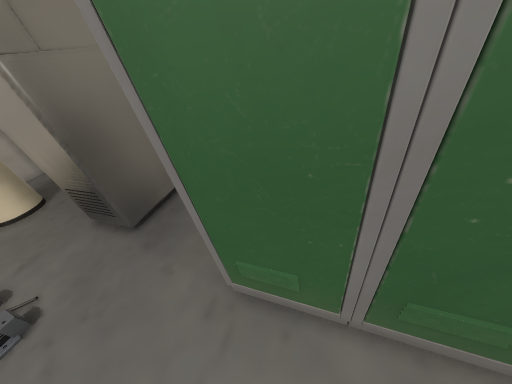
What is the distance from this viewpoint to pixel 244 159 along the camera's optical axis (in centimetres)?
22.9

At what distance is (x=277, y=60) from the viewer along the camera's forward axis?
154 millimetres

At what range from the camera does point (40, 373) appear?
1.541 ft

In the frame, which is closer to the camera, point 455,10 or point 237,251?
point 455,10

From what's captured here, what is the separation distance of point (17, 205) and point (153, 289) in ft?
3.726

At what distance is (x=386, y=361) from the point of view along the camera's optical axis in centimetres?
38.1

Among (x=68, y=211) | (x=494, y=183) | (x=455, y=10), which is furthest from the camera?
(x=68, y=211)

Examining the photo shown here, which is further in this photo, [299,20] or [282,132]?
[282,132]

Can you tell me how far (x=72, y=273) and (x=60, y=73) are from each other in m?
0.681

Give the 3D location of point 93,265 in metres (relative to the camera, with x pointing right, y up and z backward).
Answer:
(-0.616, -0.278, -0.717)

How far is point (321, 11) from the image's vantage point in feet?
0.421

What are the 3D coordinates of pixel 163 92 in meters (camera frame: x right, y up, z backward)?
(-0.102, 0.110, -0.209)

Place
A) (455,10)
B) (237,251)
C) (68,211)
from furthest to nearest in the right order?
(68,211) → (237,251) → (455,10)

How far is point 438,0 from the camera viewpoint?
0.359 ft

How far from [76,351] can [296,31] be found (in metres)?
0.813

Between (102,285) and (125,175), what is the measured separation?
407 mm

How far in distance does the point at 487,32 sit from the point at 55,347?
93.9cm

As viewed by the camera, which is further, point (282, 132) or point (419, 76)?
point (282, 132)

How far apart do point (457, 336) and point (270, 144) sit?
0.429 metres

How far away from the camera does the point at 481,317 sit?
0.258 m

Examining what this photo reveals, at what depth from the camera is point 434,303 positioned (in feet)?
0.896

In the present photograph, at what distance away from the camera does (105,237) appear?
833mm

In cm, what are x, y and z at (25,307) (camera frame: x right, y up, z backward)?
(-76.1, -38.1, -62.5)
